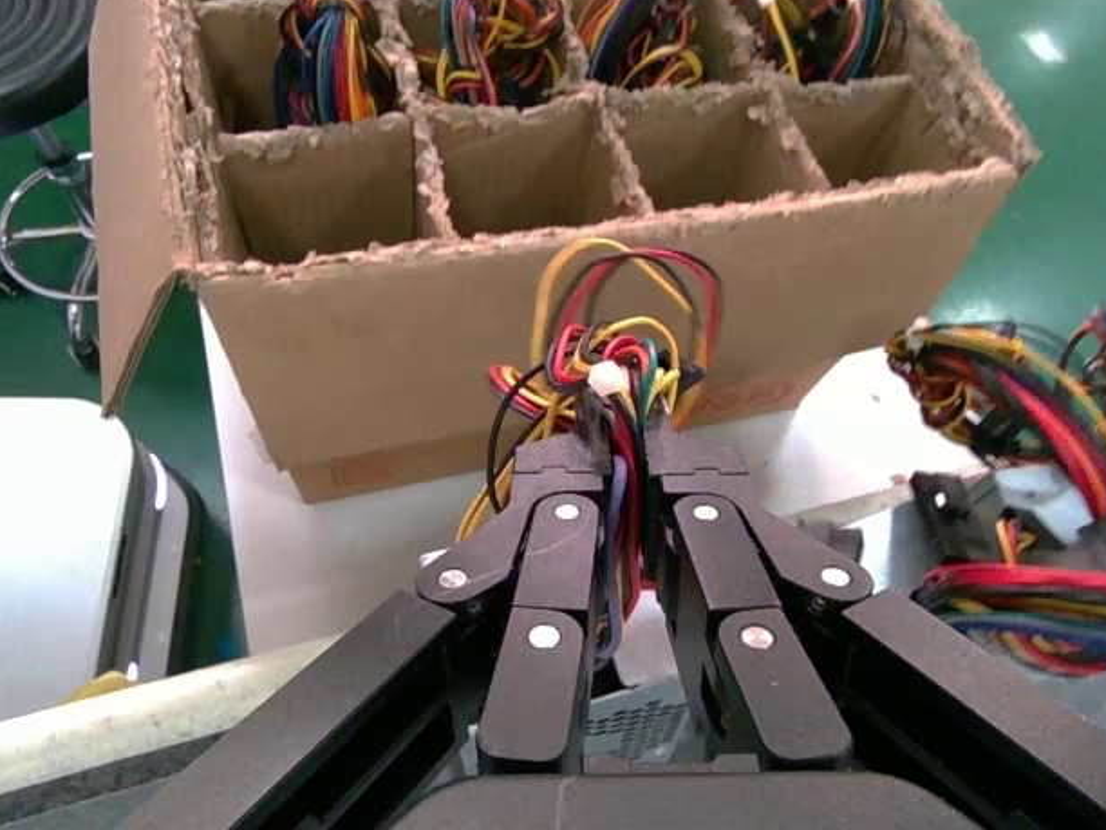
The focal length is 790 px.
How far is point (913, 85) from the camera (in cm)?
42.8
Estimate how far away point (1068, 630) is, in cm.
25.8
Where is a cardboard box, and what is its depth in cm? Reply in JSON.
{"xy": [416, 261], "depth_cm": 31.0}
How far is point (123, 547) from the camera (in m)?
0.961
